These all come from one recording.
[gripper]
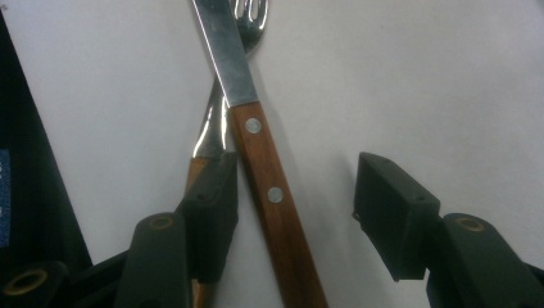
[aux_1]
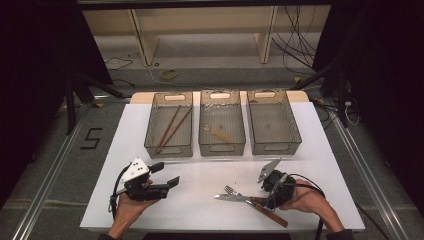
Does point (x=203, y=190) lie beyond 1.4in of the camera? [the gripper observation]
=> yes
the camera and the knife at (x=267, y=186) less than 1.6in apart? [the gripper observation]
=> no
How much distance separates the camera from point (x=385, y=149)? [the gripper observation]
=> approximately 4.6in
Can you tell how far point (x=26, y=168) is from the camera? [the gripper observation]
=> approximately 4.9in
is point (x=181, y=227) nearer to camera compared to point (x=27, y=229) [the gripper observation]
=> yes
